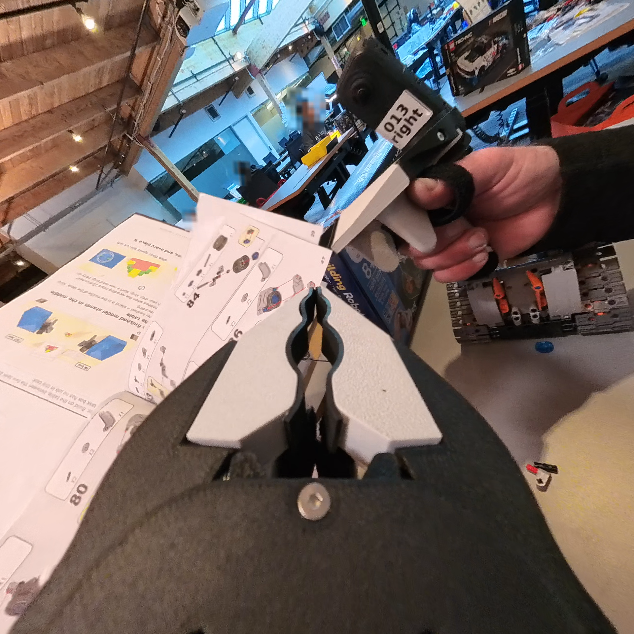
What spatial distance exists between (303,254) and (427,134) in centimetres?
10.4

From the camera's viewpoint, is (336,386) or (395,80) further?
(395,80)

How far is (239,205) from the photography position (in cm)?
20.3

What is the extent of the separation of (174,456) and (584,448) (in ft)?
1.071

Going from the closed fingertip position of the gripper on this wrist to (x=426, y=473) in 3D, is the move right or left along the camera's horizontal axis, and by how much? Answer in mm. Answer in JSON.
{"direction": "right", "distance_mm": 23}

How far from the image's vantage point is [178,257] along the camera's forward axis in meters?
0.331

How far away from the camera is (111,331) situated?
0.861 ft

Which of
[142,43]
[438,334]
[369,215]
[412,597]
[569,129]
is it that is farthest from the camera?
[142,43]

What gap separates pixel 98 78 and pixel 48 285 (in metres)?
6.486

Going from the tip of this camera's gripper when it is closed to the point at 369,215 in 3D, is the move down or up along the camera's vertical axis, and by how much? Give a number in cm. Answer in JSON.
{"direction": "up", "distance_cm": 4.5}

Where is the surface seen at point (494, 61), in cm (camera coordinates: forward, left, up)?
(128.8, -86.1, 123.7)

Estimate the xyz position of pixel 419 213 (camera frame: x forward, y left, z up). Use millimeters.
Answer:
(178, -69, 69)

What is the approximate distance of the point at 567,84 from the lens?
7.060 feet

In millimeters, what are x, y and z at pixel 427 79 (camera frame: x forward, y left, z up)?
(3993, -1653, 3571)

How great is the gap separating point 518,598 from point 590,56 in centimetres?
186.7

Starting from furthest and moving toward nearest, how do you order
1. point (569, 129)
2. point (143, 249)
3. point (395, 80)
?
point (569, 129) > point (143, 249) > point (395, 80)

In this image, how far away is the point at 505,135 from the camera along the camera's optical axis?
84.63 inches

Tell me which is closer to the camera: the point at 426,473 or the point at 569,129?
the point at 426,473

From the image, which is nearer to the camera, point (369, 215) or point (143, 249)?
point (369, 215)

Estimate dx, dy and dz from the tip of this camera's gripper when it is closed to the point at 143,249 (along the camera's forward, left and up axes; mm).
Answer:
(179, 215, 68)

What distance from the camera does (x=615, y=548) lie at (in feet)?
0.621

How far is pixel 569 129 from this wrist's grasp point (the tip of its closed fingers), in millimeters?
2095

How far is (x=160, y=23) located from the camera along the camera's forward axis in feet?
13.125

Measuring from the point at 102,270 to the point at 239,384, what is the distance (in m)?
0.325

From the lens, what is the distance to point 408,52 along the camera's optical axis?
4321 millimetres

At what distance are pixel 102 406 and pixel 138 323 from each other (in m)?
0.091

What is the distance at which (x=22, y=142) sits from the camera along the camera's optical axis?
13.028 ft
